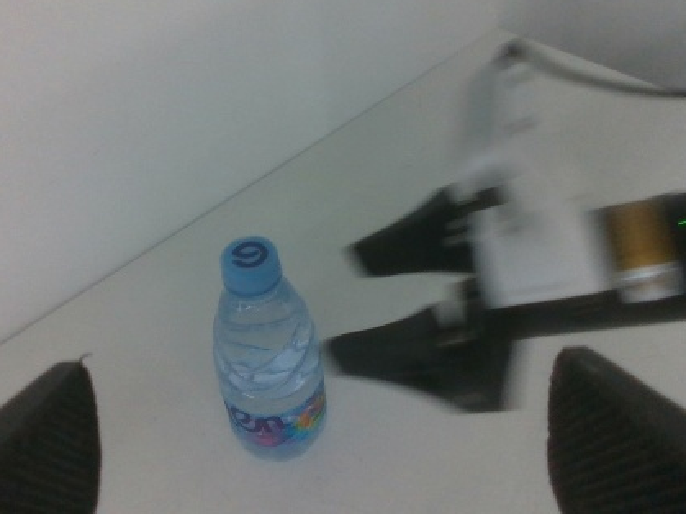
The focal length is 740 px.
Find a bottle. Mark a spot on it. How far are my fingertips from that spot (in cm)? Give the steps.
Where the fingertips would meet: pixel (322, 413), depth ≈ 11.9 cm
Bottle: pixel (266, 359), depth ≈ 40.9 cm
Ahead = object depth − fingertip depth = 40.9 − 11.9 = 29.0 cm
Right of the fingertips ≈ -2.1 cm
Down from the fingertips ≈ 4.6 cm
Straight-line distance = √(ahead² + right² + down²) = √(29.0² + (-2.1)² + 4.6²) = 29.4 cm
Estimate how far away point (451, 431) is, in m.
0.510
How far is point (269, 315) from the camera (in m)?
0.401
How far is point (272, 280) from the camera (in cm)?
39.3
